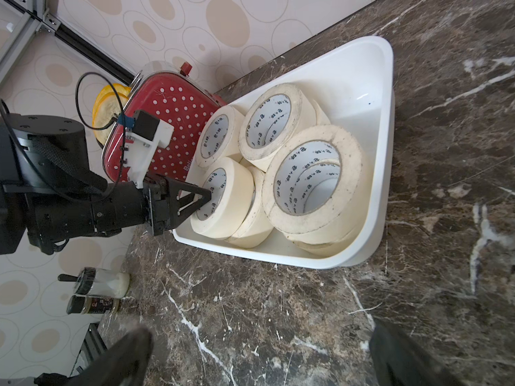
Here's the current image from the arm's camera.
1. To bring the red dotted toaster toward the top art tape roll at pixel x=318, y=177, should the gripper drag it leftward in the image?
no
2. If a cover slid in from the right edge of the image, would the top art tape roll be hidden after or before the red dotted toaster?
before
